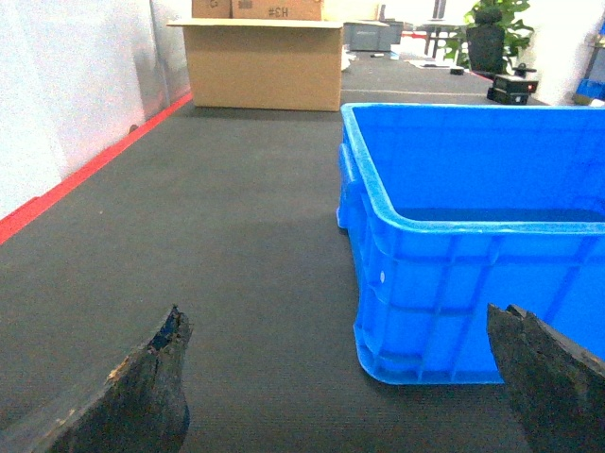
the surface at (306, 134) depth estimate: 38.2 inches.
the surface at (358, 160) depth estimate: 13.6 inches.
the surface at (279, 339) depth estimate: 15.0 inches.
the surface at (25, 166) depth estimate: 24.8 inches.
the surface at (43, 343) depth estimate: 14.7 inches.
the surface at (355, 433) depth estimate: 12.0 inches.
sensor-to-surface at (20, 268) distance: 18.7 inches.
